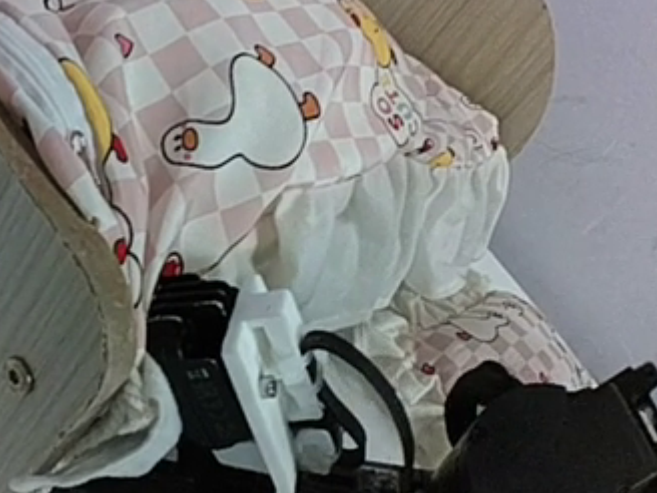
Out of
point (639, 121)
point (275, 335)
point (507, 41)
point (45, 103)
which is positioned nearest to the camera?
point (45, 103)

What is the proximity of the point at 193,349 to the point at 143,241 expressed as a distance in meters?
0.03

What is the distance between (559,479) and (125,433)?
13.0 centimetres

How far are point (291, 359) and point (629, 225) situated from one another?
0.62m

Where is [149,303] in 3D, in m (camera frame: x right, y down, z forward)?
(-0.050, 0.016, 0.187)

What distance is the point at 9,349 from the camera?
19.0cm

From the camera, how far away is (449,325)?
1.592 feet

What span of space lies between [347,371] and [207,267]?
9.35 inches

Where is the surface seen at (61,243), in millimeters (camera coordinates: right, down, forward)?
(-70, -1, 171)

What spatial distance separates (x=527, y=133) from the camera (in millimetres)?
574

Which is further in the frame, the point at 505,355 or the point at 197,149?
the point at 505,355

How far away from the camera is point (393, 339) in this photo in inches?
18.29

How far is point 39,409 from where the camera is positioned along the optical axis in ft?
0.63

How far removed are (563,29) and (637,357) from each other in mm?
376

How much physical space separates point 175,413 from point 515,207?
0.64 metres

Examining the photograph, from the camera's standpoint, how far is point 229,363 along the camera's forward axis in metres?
0.19

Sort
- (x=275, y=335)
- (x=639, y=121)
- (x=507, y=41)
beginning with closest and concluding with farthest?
(x=275, y=335)
(x=507, y=41)
(x=639, y=121)

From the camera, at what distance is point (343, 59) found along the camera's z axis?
0.926 ft

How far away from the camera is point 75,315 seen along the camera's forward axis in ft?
0.57

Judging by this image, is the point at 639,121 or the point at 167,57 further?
the point at 639,121

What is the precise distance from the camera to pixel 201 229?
8.64 inches

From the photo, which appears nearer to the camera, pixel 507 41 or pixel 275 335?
pixel 275 335

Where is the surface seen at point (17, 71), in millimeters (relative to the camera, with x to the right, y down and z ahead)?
(-89, -51, 179)
